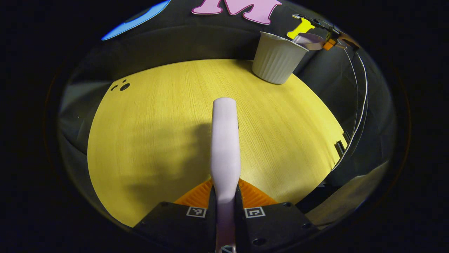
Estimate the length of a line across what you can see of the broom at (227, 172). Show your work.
Actual size ≈ 3.0 cm
Edges: (210, 172), (240, 172)
Size in pixels = 240 - 210 = 30 px
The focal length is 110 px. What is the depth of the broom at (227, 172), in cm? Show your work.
Distance from the camera = focal length × actual size / size in pixels = 110 × 3.0 / 30 = 11.0 cm
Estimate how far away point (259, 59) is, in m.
0.346
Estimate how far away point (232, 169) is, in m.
0.107
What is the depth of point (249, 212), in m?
0.065
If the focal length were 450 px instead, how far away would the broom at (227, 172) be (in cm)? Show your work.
Distance from the camera = focal length × actual size / size in pixels = 450 × 3.0 / 30 = 45.0 cm
